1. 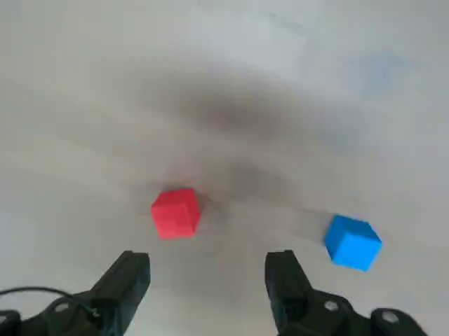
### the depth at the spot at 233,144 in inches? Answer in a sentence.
It's about 10.0 in away.

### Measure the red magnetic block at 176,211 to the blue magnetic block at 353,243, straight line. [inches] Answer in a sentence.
The distance is about 6.5 in.

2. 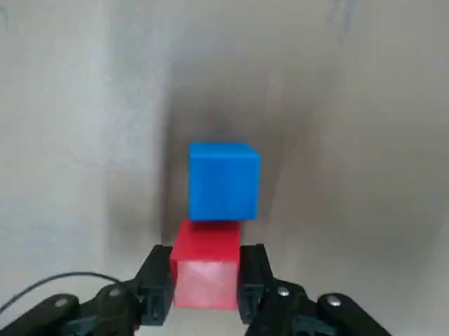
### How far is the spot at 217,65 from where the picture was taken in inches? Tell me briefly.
About 5.9 in from the camera.

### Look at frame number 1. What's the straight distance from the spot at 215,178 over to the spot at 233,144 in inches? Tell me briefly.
approx 1.6 in

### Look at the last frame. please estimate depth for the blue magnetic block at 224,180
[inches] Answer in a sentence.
It's about 5.2 in away.

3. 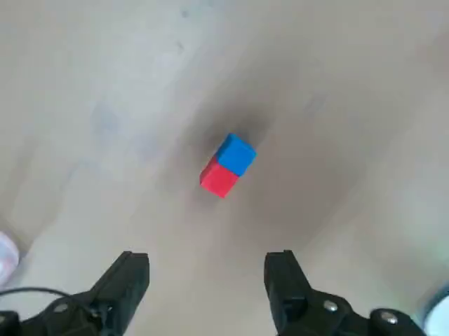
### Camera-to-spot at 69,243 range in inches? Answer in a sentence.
I'd estimate 14.6 in.

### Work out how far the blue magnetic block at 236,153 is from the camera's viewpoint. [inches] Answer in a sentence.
The blue magnetic block at 236,153 sits about 12.8 in away.

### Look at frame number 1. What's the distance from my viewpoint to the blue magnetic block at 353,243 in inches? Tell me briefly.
Roughly 9.7 in from the viewpoint.

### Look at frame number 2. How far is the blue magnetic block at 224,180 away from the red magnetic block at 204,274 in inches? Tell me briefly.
Close to 1.7 in.

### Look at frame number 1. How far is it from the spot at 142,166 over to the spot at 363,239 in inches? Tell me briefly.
Close to 8.7 in.

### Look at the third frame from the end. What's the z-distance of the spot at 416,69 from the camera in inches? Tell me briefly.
Roughly 8.5 in.

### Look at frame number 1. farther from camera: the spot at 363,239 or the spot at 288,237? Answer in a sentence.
The spot at 288,237 is farther.

